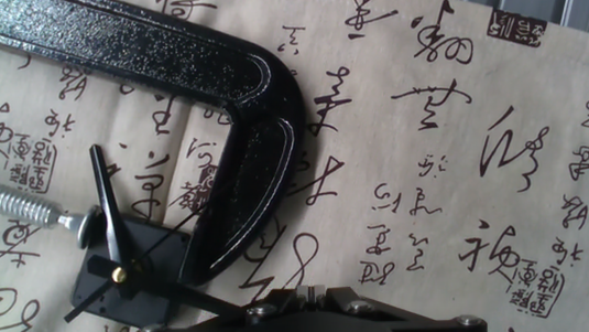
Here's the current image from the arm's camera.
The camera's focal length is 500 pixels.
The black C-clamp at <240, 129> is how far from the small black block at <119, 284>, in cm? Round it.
~10 cm

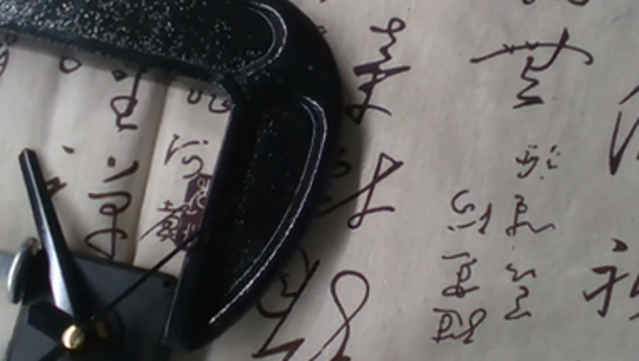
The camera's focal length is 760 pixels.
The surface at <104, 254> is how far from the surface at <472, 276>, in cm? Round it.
~14 cm

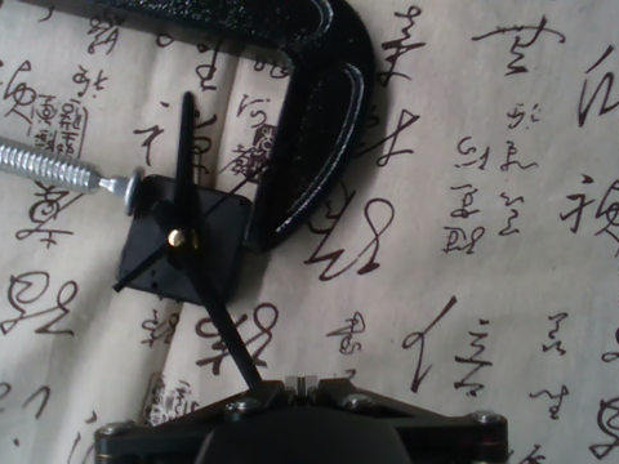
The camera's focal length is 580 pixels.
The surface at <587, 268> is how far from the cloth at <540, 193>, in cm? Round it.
~4 cm

